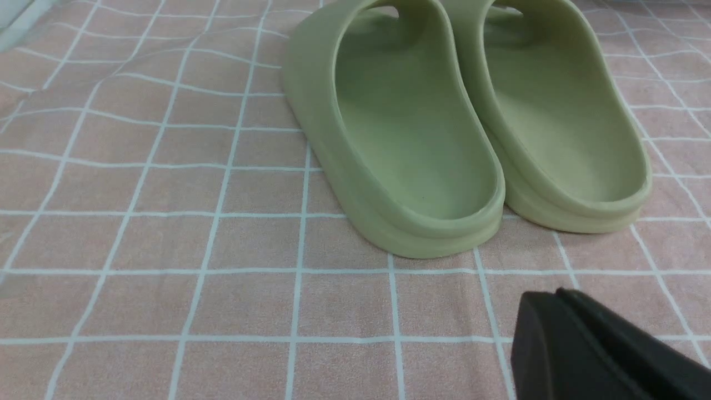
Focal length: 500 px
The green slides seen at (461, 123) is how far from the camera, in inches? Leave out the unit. 11.6
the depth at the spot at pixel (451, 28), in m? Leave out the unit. 0.323
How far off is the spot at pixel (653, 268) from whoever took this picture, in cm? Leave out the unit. 27.3
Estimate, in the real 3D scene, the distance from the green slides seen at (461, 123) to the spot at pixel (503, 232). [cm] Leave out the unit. 6.8
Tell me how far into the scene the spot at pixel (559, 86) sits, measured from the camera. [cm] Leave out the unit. 35.3
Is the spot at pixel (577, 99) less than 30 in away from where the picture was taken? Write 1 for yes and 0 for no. 1
